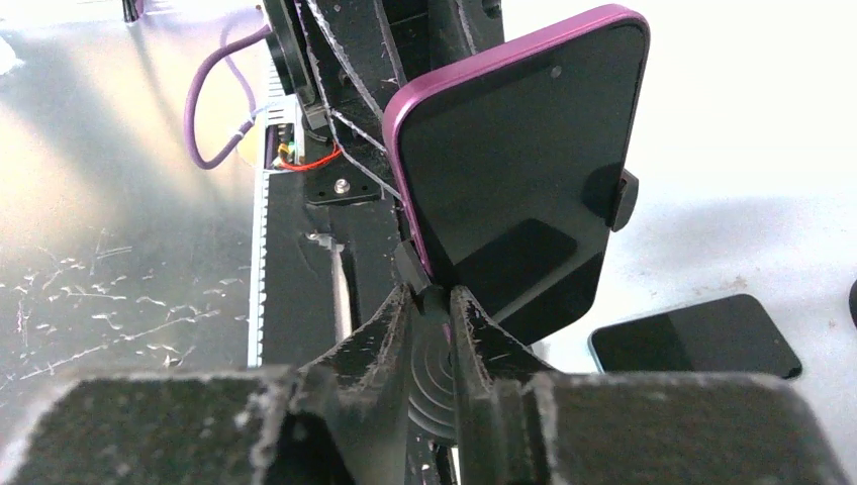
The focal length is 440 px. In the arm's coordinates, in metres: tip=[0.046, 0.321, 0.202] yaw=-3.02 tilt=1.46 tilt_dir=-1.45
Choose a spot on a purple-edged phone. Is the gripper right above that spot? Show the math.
Purple-edged phone: at (507, 125)
Spot straight below the gripper: (430, 295)
Error right in the picture ≈ 0.022 m
Error up in the picture ≈ 0.020 m
Picture right, in the arm's axes = (cos(yaw), sin(yaw)) = (cos(-3.02), sin(-3.02)) = (-0.993, -0.121)
Picture up, in the arm's axes = (-sin(yaw), cos(yaw)) = (0.121, -0.993)
Move = error right × picture right + error up × picture up = 0.022 × (-0.993, -0.121) + 0.020 × (0.121, -0.993) = (-0.019, -0.023) m
New position = tip + move = (0.046, 0.321) + (-0.019, -0.023) = (0.027, 0.298) m
Length of the move = √((-0.019)² + (-0.023)²) = 0.030 m
Lined up (within 0.02 m)? 0.030 ≥ 0.02, so no
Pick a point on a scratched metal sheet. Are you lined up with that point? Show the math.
Scratched metal sheet: at (126, 222)
Spot straight below the gripper: (430, 295)
Error right in the picture ≈ -0.284 m
Error up in the picture ≈ 0.166 m
Picture right, in the arm's axes = (cos(yaw), sin(yaw)) = (cos(-3.02), sin(-3.02)) = (-0.993, -0.121)
Picture up, in the arm's axes = (-sin(yaw), cos(yaw)) = (0.121, -0.993)
Move = error right × picture right + error up × picture up = -0.284 × (-0.993, -0.121) + 0.166 × (0.121, -0.993) = (0.302, -0.130) m
New position = tip + move = (0.046, 0.321) + (0.302, -0.130) = (0.348, 0.191) m
Length of the move = √(0.302² + (-0.130)²) = 0.329 m
Lined up (within 0.02 m)? 0.329 ≥ 0.02, so no
